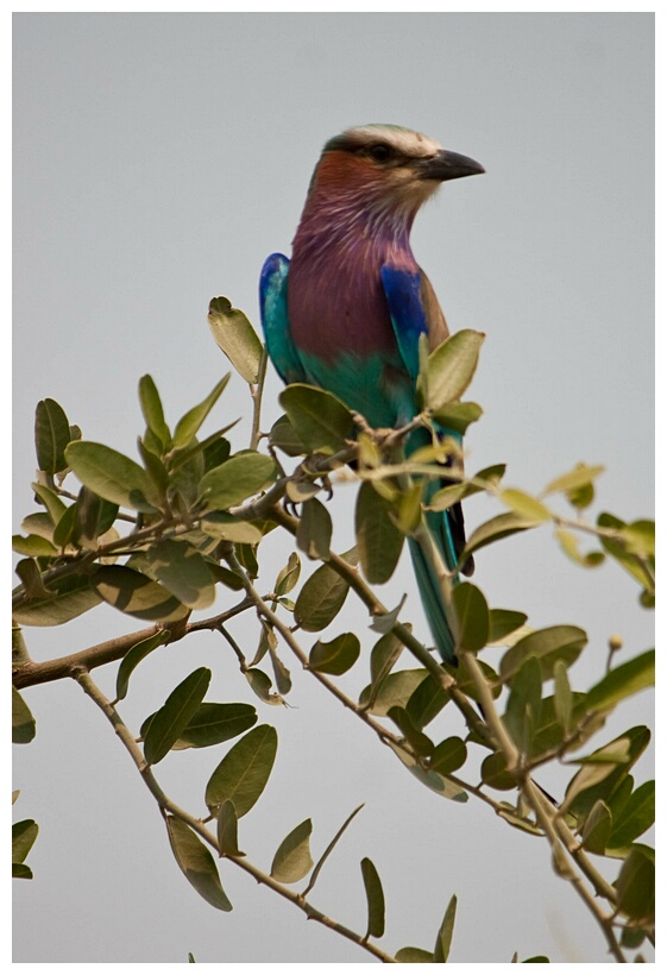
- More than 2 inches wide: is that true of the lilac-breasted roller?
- yes
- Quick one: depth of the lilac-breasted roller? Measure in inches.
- 38.4 inches
